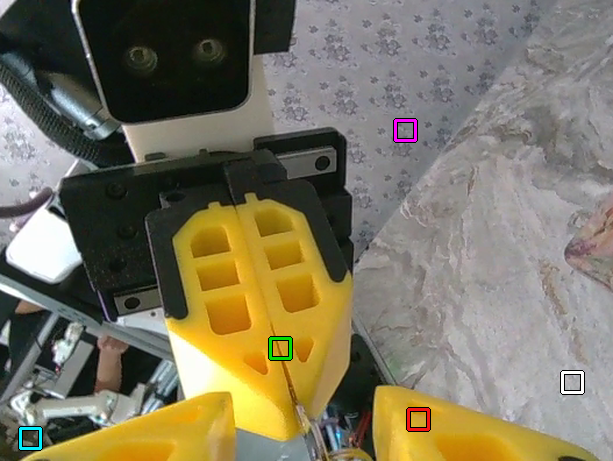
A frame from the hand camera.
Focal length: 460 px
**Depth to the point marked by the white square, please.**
roughly 39.0 cm

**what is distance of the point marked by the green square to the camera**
roughly 11.0 cm

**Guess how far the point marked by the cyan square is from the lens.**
roughly 299.6 cm

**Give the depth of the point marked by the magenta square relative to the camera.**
roughly 80.5 cm

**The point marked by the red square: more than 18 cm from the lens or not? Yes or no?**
no

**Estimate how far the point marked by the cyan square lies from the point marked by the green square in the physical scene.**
roughly 370.2 cm

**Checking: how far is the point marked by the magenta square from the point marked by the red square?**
roughly 77.5 cm

